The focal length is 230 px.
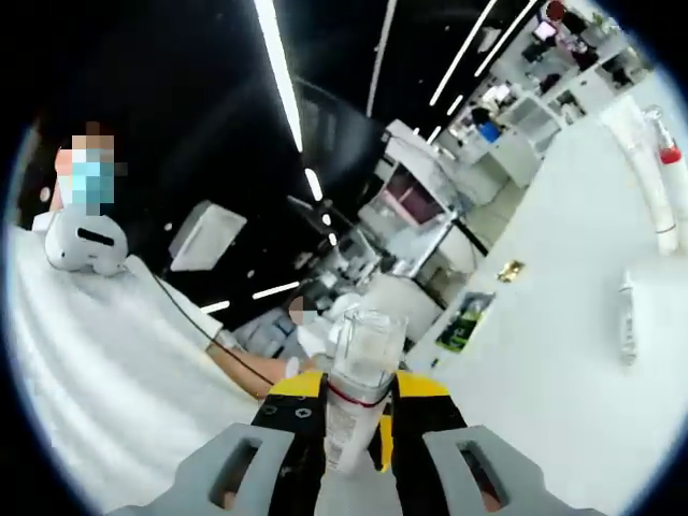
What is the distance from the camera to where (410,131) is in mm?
3919

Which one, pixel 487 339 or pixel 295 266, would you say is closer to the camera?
pixel 487 339

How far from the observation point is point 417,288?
1747mm

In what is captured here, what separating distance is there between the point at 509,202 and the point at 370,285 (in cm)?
213.4

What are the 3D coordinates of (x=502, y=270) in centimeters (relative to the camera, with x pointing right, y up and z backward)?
(33.0, -0.3, -44.6)

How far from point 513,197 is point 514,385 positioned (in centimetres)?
297.4

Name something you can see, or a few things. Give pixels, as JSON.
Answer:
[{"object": "tube", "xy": [643, 162]}, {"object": "red band", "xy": [357, 401]}]

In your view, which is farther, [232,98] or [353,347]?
[232,98]

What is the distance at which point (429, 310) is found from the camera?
1723 mm

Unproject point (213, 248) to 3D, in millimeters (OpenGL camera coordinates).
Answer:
(-2001, 279, -2682)

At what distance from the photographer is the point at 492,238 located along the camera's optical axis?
2.14 meters

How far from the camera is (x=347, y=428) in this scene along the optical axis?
0.10m

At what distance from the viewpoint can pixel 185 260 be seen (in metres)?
2.32

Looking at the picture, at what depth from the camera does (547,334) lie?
225 mm

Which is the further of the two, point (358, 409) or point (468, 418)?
point (468, 418)

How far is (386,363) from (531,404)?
23.5cm

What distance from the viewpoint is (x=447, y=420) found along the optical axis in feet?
0.21

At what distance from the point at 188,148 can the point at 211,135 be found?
26.4 cm
